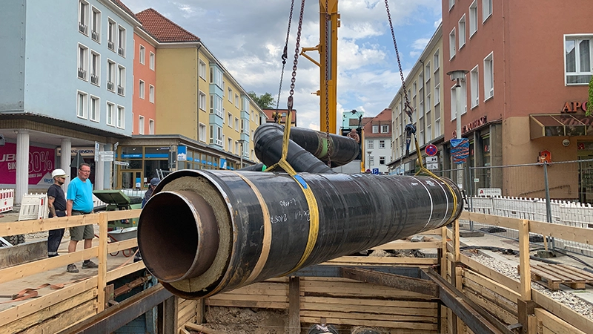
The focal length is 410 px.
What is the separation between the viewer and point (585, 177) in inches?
391

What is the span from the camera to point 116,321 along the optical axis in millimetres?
4168

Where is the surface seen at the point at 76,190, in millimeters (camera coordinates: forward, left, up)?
(5656, 3066, -326)

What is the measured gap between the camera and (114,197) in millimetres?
7801

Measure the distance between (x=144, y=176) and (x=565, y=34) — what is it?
66.4 feet

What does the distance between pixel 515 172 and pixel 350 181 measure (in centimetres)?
1065

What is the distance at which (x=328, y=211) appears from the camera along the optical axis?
7.18ft

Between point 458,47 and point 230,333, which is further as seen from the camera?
point 458,47

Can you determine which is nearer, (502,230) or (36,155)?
(502,230)

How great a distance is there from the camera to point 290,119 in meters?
2.83

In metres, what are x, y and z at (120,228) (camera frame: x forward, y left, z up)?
(8.09, 3.51, -1.23)

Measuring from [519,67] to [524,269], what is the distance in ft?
38.0

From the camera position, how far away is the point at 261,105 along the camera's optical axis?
190 feet

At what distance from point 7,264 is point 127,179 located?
60.0 ft

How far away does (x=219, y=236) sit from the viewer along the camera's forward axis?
1.69m

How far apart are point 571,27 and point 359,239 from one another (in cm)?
1401

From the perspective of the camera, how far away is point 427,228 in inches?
141

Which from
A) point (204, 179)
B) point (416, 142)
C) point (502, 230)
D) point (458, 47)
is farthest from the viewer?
point (458, 47)

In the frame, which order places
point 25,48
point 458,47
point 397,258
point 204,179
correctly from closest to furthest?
point 204,179 → point 397,258 → point 25,48 → point 458,47

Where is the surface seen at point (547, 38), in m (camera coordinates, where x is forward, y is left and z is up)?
(12.97, -8.03, 4.09)

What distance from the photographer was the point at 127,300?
456 cm

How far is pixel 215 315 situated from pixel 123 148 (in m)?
18.5

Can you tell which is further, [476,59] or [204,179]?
[476,59]
